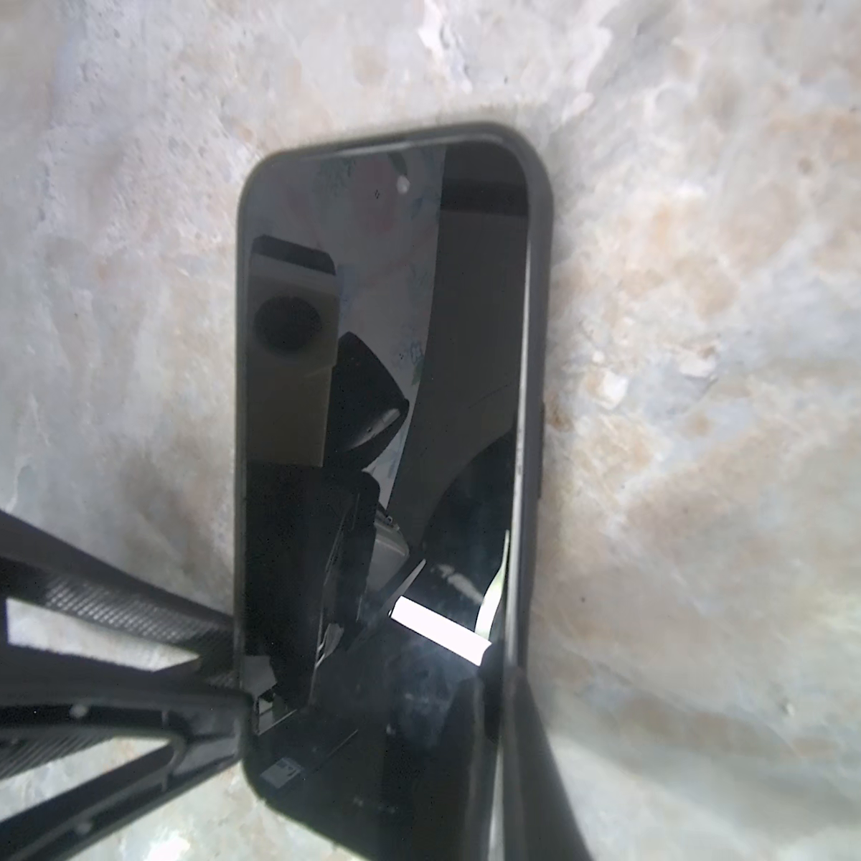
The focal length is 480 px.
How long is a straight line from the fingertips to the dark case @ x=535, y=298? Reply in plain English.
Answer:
About 7.6 centimetres from the dark case @ x=535, y=298.
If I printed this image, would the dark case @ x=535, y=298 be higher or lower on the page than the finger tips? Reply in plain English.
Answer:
The dark case @ x=535, y=298 is higher in the image.
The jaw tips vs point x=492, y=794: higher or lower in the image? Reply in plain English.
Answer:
In the image, the jaw tips appear higher than point x=492, y=794.
